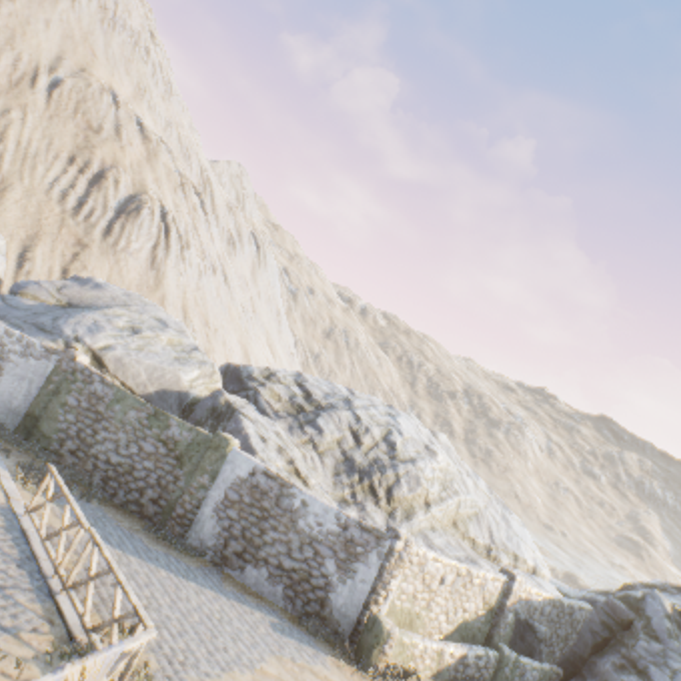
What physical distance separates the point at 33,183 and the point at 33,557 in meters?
40.1

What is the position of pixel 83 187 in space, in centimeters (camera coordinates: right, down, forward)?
(-2041, -1251, 5119)

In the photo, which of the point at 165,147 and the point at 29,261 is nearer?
the point at 29,261

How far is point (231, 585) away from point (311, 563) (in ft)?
7.29

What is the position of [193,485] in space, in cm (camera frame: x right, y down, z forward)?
(-432, 414, 2046)

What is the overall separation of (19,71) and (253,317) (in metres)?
37.3

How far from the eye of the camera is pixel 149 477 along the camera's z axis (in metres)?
21.0

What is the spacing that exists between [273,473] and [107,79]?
6105cm

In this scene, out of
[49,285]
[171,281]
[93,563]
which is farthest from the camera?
[171,281]

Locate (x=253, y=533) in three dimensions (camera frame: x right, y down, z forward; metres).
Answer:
(-2.44, 5.39, 19.93)

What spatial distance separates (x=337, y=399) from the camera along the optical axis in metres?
32.2

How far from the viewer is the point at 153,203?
181ft

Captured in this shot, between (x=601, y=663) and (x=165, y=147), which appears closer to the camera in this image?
(x=601, y=663)

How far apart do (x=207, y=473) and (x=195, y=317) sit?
1389 inches

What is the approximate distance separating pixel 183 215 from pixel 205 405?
1593 inches

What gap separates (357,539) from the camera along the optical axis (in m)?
19.2

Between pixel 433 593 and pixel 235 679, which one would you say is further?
pixel 433 593

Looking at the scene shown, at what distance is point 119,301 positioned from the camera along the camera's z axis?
29999mm

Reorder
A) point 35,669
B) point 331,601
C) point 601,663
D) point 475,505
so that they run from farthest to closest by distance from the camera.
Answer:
point 475,505, point 601,663, point 331,601, point 35,669

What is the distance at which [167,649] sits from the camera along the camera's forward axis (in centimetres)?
1383

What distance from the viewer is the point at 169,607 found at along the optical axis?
15.7 meters

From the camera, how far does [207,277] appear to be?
60.3 m

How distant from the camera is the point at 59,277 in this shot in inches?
1720
